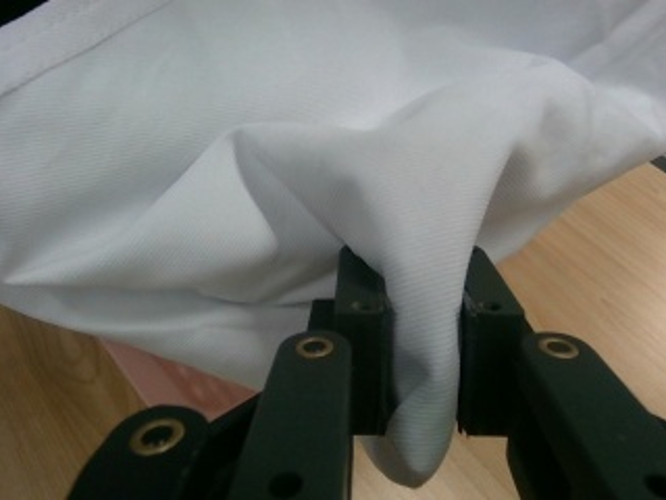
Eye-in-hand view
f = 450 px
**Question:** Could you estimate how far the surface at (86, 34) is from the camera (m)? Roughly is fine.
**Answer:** 0.11 m

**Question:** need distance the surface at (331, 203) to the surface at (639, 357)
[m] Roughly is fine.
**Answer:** 0.28 m

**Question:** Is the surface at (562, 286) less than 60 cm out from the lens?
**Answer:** yes

